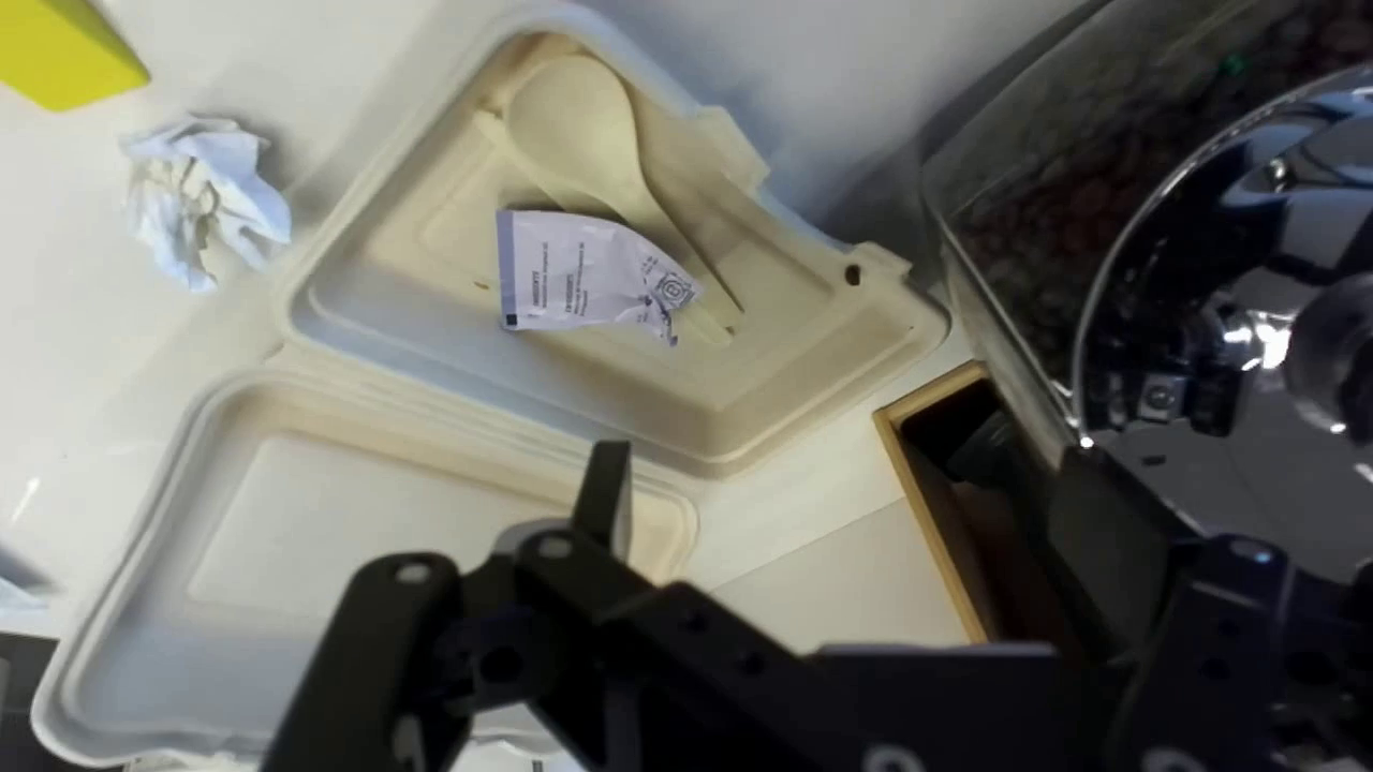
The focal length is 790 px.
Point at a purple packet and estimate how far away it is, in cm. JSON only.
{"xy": [585, 271], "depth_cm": 27.5}
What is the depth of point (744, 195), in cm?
26.5
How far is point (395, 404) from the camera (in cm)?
28.5
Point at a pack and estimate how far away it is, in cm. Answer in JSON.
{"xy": [418, 290], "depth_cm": 27.8}
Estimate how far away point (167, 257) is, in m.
0.214
